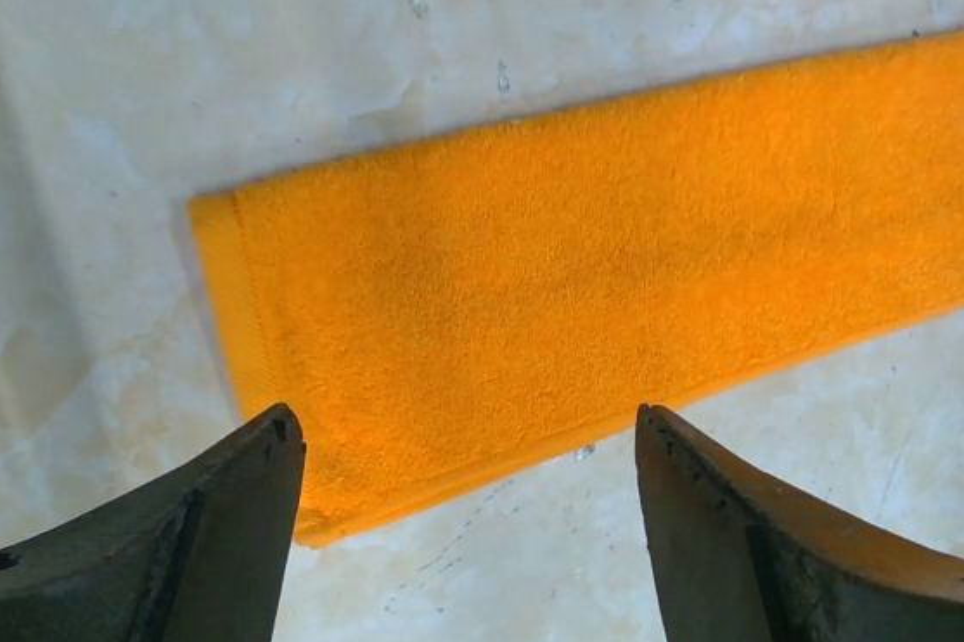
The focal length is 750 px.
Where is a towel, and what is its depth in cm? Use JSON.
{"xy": [507, 277], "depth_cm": 27.2}
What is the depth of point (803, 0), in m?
0.30
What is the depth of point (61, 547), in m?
0.08
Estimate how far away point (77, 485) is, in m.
0.24
